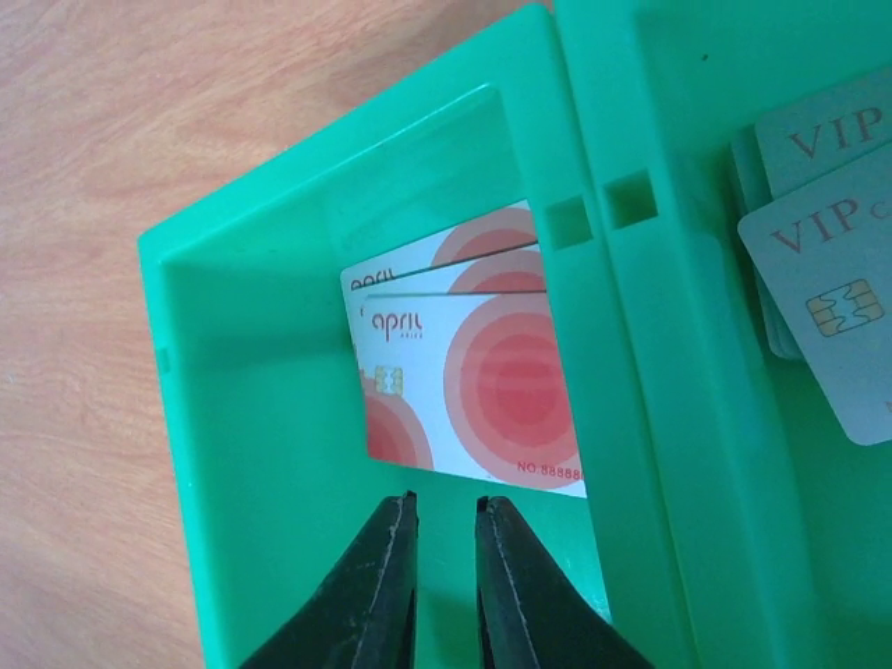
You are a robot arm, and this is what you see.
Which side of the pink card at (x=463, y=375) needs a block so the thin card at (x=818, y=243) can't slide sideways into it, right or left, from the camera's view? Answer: right
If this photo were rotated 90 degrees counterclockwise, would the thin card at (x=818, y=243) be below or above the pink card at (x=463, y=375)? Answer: above
